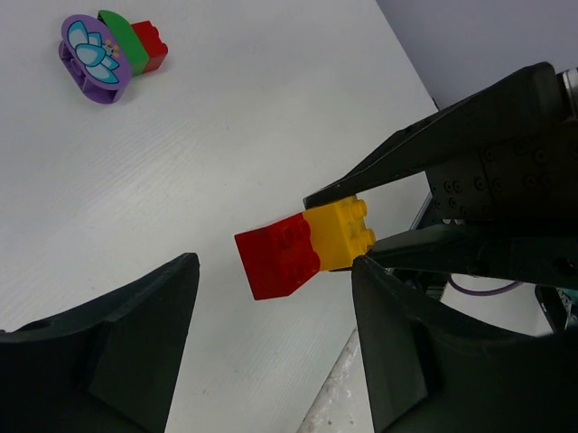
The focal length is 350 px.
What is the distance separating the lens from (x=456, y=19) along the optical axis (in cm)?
57.4

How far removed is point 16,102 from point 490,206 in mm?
335

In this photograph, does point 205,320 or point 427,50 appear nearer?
point 205,320

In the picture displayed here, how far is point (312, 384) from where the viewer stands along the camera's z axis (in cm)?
40.0

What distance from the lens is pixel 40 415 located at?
0.06m

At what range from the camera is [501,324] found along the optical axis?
673mm

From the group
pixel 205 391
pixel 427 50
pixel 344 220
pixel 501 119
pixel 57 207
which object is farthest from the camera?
pixel 427 50

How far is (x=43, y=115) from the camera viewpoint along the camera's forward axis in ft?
0.92

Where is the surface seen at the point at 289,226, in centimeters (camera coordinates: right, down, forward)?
(0.2, 0.2, 16.1)

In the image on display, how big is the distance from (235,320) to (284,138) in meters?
0.21

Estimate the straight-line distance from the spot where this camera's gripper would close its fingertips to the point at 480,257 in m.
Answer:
0.09

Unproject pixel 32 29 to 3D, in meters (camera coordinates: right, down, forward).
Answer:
(-0.205, -0.156, 0.282)

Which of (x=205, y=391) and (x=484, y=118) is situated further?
(x=205, y=391)

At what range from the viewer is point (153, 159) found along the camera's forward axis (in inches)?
12.87

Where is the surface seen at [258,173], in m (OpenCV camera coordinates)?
(-0.030, -0.054, 0.393)

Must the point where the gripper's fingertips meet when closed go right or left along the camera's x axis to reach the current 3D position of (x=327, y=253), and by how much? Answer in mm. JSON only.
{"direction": "right", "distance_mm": 26}

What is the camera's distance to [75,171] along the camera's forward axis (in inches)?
11.33

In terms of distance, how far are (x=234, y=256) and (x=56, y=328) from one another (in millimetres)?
292

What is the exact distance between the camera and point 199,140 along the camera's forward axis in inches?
14.03

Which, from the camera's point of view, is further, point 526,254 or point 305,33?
point 305,33

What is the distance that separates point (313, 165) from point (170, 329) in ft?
1.16

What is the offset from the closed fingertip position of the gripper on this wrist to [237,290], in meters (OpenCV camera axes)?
(-0.044, 0.052, 0.211)

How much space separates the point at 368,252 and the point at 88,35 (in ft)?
0.90

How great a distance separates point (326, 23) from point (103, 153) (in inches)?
14.24

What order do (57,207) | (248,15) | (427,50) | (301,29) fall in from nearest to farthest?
(57,207)
(248,15)
(301,29)
(427,50)

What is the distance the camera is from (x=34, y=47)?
0.28 meters

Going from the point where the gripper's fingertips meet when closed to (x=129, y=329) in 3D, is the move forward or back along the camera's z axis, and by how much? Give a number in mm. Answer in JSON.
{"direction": "back", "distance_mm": 63}
